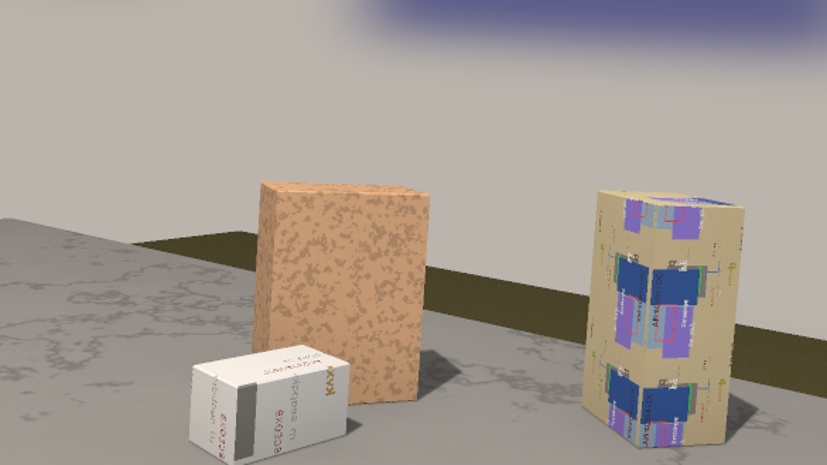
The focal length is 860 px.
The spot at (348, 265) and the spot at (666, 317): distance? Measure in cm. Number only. 15.6
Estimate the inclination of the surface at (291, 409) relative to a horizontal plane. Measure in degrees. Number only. 90
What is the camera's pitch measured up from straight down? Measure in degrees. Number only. 82
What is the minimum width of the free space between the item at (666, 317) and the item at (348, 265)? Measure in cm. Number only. 8.9
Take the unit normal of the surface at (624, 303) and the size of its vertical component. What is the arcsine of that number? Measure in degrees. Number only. 0
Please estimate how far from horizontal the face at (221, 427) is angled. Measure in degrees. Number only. 90
